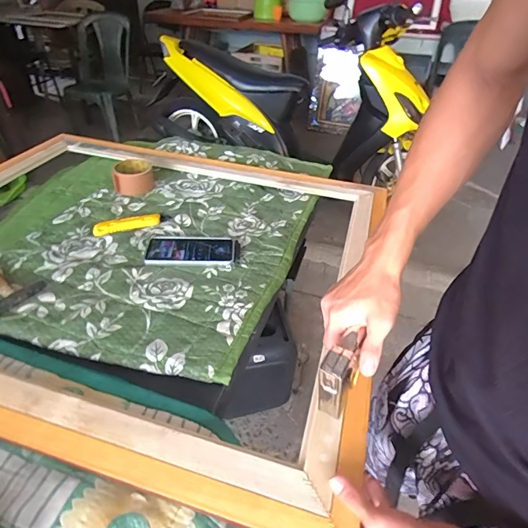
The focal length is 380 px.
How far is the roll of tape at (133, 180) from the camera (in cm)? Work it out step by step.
Opposite edges: (112, 177), (154, 177)
Real size across the view ~ 9.7 cm
Size in the image = 154 - 112 = 42 px
Distance from the camera = focal length * real size / size in the image = 380 * 9.7 / 42 = 87.8 cm
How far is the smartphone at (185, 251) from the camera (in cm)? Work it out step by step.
Opposite edges: (146, 250), (235, 251)
Real size across the view ~ 16.4 cm
Size in the image = sqrt((235 - 146)**2 + (251 - 250)**2) = 89 px
Distance from the camera = focal length * real size / size in the image = 380 * 16.4 / 89 = 70.0 cm
